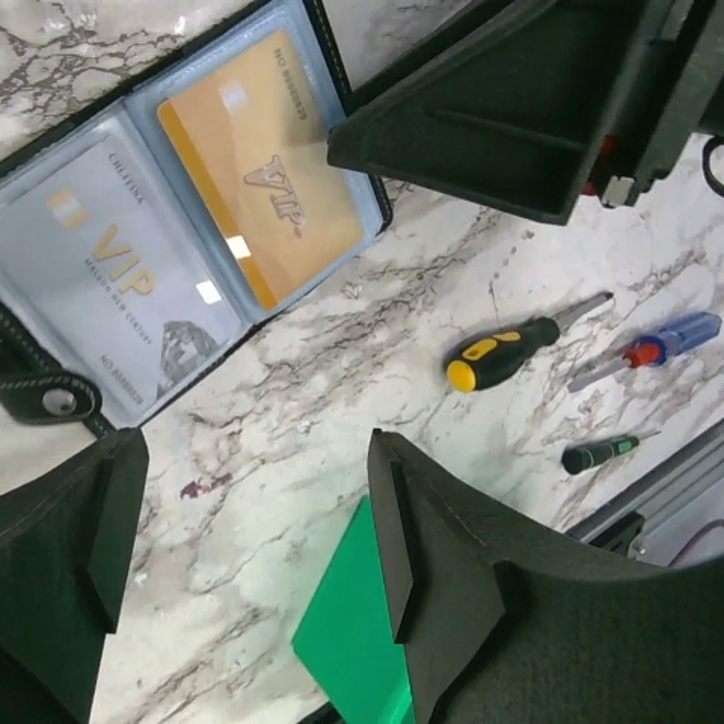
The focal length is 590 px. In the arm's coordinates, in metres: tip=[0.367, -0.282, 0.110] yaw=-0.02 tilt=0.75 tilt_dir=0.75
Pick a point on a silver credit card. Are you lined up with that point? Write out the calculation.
Silver credit card: pixel (104, 279)
Going straight down, the gripper lands at: (131, 346)
Offset right in the picture ≈ -0.007 m
Offset up in the picture ≈ 0.025 m
Picture right, in the arm's axes = (cos(yaw), sin(yaw)) = (cos(-0.02), sin(-0.02)) = (1.000, -0.020)
Picture up, in the arm's axes = (-sin(yaw), cos(yaw)) = (0.020, 1.000)
Move = offset right · picture right + offset up · picture up = -0.007 · (1.000, -0.020) + 0.025 · (0.020, 1.000) = (-0.007, 0.025) m
Goal = tip + move = (0.367, -0.282) + (-0.007, 0.025) = (0.360, -0.257) m
Distance to move = √((-0.007)² + 0.025²) = 0.026 m
Lined up (within 0.02 m)? 0.026 ≥ 0.02, so no
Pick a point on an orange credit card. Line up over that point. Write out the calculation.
Orange credit card: pixel (263, 166)
Going straight down, the gripper lands at: (131, 346)
Offset right in the picture ≈ 0.049 m
Offset up in the picture ≈ 0.061 m
Picture right, in the arm's axes = (cos(yaw), sin(yaw)) = (cos(-0.02), sin(-0.02)) = (1.000, -0.020)
Picture up, in the arm's axes = (-sin(yaw), cos(yaw)) = (0.020, 1.000)
Move = offset right · picture right + offset up · picture up = 0.049 · (1.000, -0.020) + 0.061 · (0.020, 1.000) = (0.050, 0.060) m
Goal = tip + move = (0.367, -0.282) + (0.050, 0.060) = (0.417, -0.222) m
Distance to move = √(0.050² + 0.060²) = 0.078 m
Lined up before moving (within 0.02 m)? 0.078 ≥ 0.02, so no
